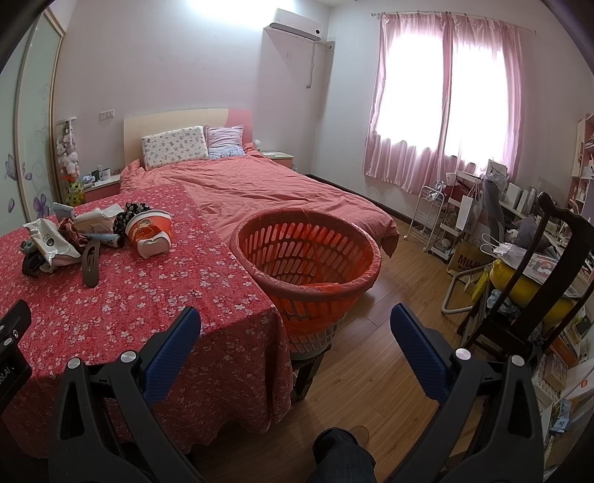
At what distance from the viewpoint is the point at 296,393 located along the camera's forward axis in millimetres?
694

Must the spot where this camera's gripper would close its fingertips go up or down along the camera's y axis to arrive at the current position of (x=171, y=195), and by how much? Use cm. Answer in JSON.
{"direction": "up", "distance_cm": 15.7}

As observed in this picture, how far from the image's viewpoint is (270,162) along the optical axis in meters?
2.06

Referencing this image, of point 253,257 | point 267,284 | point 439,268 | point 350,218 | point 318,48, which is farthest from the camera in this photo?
point 318,48

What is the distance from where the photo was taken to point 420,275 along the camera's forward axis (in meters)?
1.53

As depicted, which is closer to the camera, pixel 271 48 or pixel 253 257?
pixel 253 257

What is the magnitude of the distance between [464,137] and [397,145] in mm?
773

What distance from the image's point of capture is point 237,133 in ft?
7.35

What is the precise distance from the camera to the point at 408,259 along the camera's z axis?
5.619ft

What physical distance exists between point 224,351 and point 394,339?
1053 mm

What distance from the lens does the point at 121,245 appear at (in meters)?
0.30

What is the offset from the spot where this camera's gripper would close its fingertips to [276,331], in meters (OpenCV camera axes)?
(-0.026, 0.073, 0.140)

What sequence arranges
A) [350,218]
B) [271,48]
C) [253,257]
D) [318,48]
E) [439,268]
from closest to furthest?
[253,257], [350,218], [439,268], [271,48], [318,48]

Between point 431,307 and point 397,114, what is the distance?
1970 mm

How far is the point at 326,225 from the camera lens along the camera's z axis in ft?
1.67

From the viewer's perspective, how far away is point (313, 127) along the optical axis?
118.18 inches

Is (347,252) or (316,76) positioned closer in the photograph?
(347,252)

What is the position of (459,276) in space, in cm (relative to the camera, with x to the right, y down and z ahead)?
(128.6, 26.6, 147.1)

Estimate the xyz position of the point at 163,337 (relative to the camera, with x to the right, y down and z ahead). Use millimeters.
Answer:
(-54, 38, 76)

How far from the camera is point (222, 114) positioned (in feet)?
6.95

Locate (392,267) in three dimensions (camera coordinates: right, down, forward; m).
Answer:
(0.704, 0.185, 1.588)

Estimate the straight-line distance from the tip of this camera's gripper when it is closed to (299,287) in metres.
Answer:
0.17

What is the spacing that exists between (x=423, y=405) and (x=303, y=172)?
3.14 meters

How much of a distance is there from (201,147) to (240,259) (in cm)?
208.6

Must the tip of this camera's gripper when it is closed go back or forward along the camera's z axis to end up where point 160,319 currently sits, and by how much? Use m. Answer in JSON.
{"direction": "forward", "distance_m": 0.078}

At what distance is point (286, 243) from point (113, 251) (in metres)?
0.37

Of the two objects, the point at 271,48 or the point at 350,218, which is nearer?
the point at 350,218
